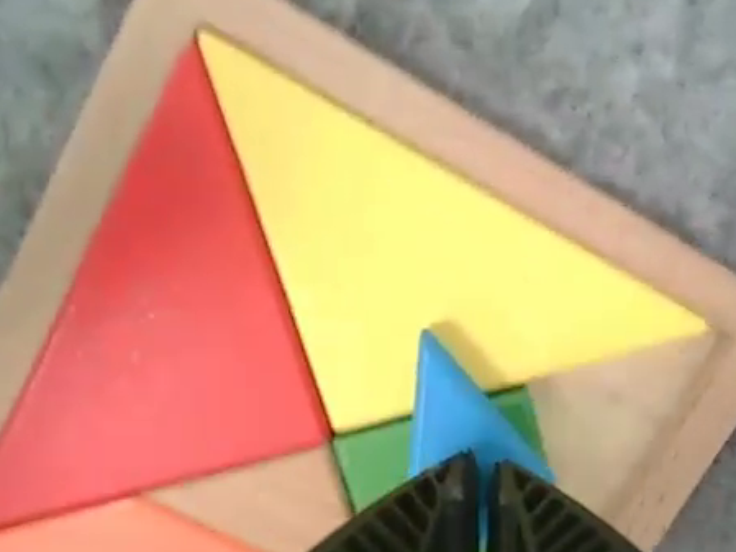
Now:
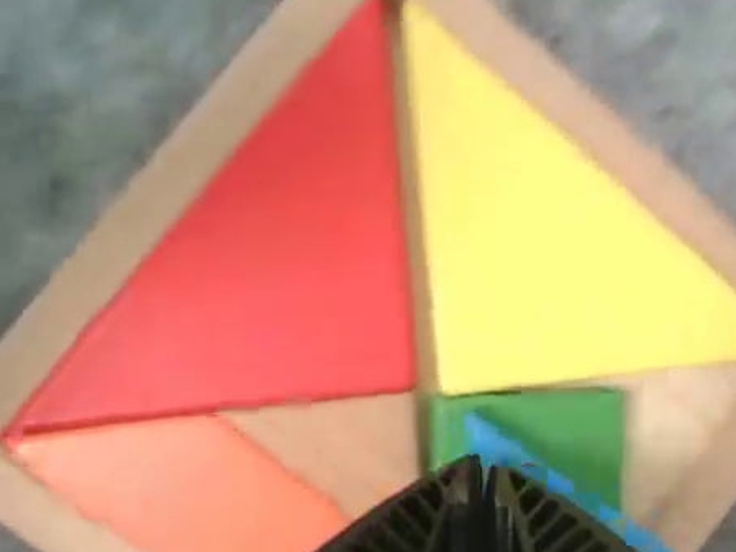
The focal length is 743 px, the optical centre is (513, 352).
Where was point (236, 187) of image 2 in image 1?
[109, 268]
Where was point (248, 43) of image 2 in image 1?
[85, 111]
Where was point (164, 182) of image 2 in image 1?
[39, 275]
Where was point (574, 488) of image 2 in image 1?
hidden
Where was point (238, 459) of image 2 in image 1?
[174, 532]
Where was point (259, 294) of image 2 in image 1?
[157, 372]
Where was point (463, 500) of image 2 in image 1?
on the gripper
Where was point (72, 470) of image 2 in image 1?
out of view
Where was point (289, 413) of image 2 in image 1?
[213, 483]
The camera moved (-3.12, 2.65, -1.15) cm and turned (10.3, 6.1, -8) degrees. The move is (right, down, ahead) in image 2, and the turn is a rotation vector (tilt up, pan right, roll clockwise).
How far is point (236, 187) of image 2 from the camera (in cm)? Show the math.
In image 1: (109, 268)
Lens distortion: small
Without the rotation = (109, 268) rotated by (-10.3, -6.1, 8) degrees = (13, 336)
Parallax in x = 13 - 236 = -223 px
Pixels from centre = 13 - 513 = -500 px
Depth = (focal length × move right - pixels from centre × move ahead) / parallax = (743 × (-3.12) - (-500) × (-1.15)) / (-223) = (-2318.16 - 575) / (-223) = -2893.16 / (-223) = 13.0 cm
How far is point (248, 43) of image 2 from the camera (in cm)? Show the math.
In image 1: (85, 111)
Lens distortion: small
Without the rotation = (85, 111) rotated by (-10.3, -6.1, 8) degrees = (28, 178)
Parallax in x = 28 - 248 = -220 px
Pixels from centre = 28 - 513 = -485 px
Depth = (focal length × move right - pixels from centre × move ahead) / parallax = (743 × (-3.12) - (-485) × (-1.15)) / (-220) = (-2318.16 - 557.75) / (-220) = -2875.91 / (-220) = 13.1 cm
